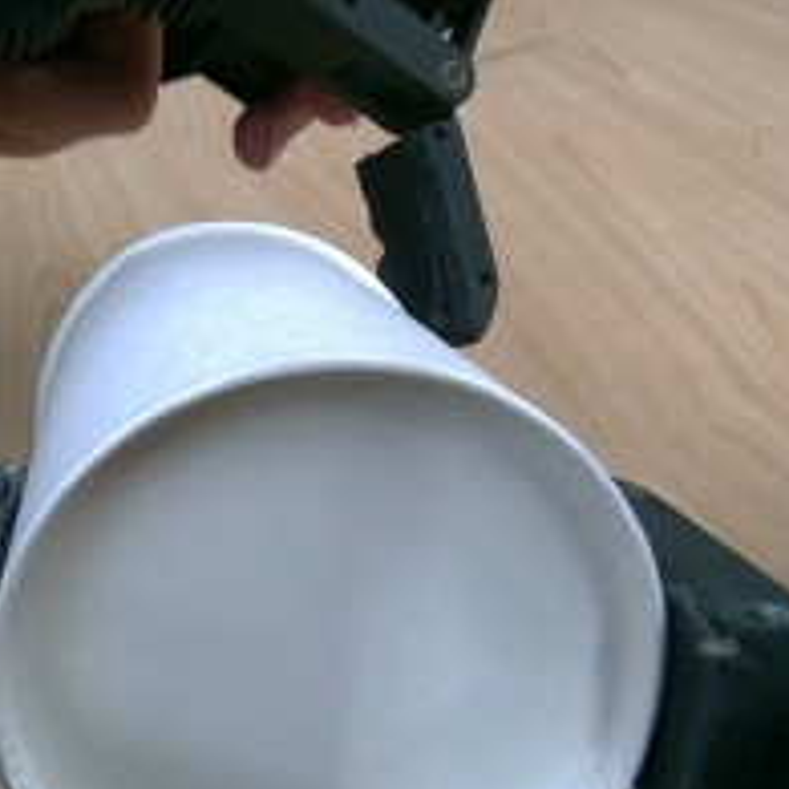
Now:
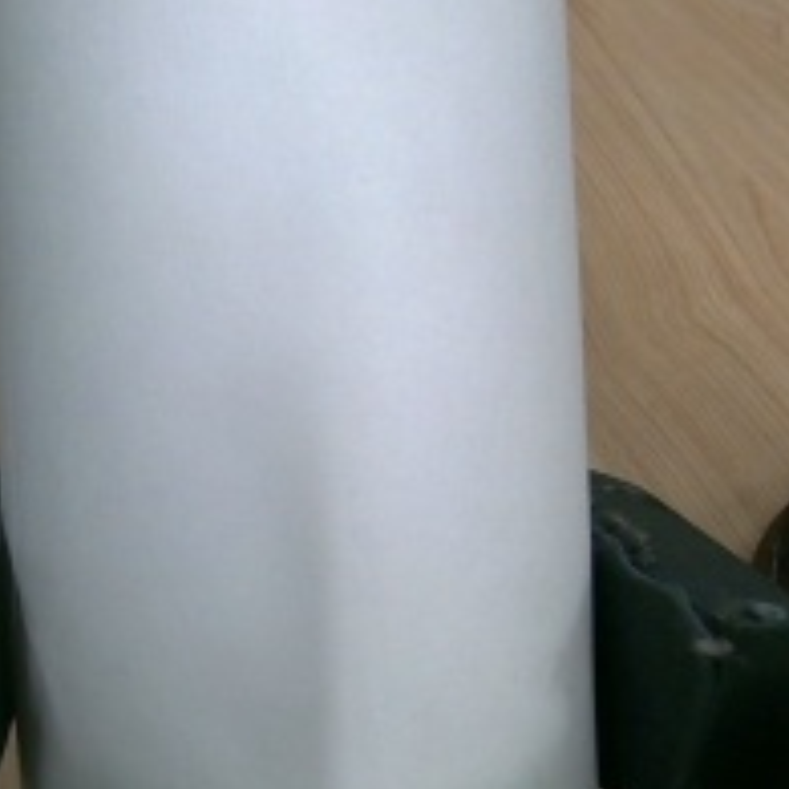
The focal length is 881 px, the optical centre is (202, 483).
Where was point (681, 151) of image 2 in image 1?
[678, 265]
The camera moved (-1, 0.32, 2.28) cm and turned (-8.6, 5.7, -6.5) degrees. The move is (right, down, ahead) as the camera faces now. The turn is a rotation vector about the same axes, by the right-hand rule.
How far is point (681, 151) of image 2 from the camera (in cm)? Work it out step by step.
Same point in image 1: (678, 265)
Lens distortion: small
Without the rotation = (678, 265) rotated by (8.6, -5.7, 6.5) degrees = (617, 185)
Disparity in x = 617 - 681 = -64 px
Pixels from centre = 617 - 202 = 415 px
Depth = (focal length · move right - pixels from centre · move ahead) / disparity = (881 · (-1) - 415 · 2.28) / (-64) = (-881 - 946.2) / (-64) = -1827.2 / (-64) = 28.6 cm
